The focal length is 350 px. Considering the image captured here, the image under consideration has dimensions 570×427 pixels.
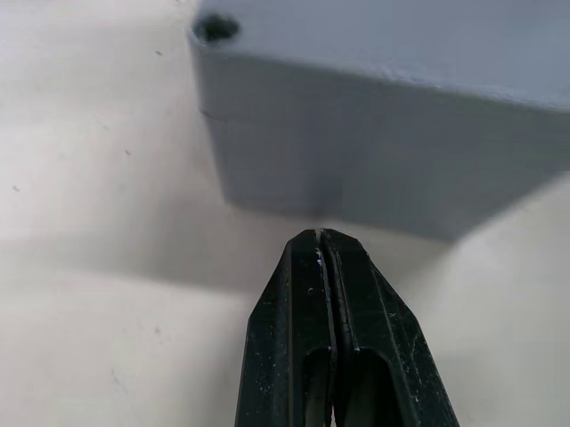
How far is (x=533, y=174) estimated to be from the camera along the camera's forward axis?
2.77 inches

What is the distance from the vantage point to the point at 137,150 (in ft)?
0.356

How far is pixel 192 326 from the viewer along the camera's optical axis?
9.4cm

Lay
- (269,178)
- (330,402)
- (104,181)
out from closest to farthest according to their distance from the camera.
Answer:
(330,402), (269,178), (104,181)

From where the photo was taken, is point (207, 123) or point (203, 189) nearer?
point (207, 123)

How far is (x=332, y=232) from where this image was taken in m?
0.088

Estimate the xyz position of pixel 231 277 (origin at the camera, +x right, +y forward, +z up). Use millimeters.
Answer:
(-16, 100, -18)

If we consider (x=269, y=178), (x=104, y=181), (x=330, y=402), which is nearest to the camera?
(x=330, y=402)

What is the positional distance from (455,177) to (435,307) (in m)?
0.046

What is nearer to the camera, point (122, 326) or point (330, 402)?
point (330, 402)

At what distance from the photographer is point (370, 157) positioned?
0.069 metres

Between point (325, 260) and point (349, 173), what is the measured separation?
2.0 centimetres

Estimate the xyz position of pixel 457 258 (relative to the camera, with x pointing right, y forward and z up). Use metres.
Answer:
(0.053, 0.108, -0.014)

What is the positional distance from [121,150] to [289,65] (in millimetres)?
75

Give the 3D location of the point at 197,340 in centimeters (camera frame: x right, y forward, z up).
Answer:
(-2.4, 9.3, -3.4)

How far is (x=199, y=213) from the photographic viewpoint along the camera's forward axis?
0.106 metres

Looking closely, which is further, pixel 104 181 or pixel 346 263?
pixel 104 181

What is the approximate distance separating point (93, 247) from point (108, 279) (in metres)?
0.011

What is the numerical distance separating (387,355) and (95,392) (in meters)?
0.075

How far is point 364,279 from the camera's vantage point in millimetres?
69

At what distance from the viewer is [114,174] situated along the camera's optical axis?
10.6 cm

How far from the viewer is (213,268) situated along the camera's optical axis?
10.0cm

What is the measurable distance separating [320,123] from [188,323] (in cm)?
6.5
